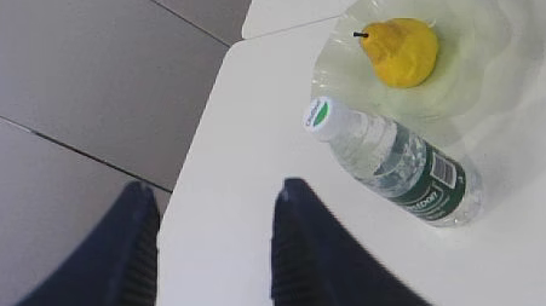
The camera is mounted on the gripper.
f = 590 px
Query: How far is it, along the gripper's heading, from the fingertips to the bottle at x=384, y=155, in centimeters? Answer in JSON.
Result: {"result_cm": 28.7}
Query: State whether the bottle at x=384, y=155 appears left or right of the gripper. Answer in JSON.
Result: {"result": "right"}
